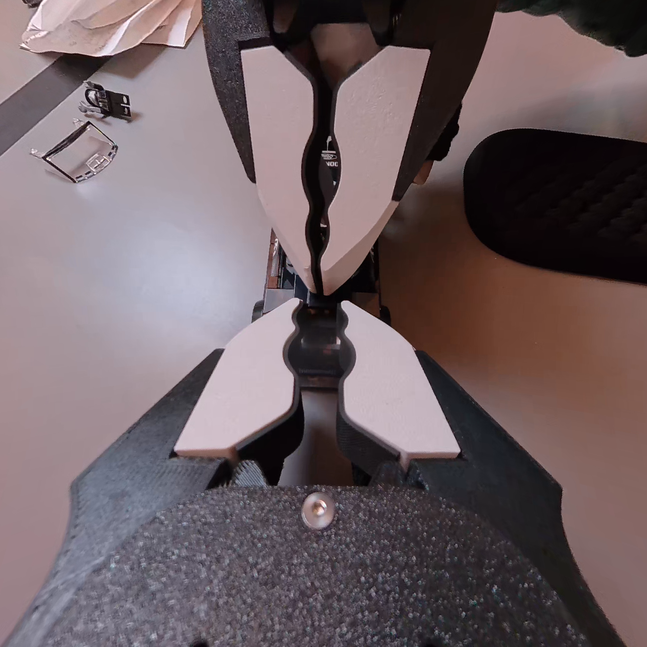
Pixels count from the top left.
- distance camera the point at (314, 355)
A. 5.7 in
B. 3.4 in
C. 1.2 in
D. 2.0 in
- A
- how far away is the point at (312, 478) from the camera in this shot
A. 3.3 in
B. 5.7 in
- B
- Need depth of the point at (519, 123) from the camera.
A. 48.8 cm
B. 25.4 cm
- B
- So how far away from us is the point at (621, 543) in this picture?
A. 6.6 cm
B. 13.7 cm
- B
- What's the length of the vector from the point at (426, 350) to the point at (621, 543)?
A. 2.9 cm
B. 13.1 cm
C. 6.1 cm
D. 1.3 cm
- B
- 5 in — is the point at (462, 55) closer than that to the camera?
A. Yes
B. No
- A
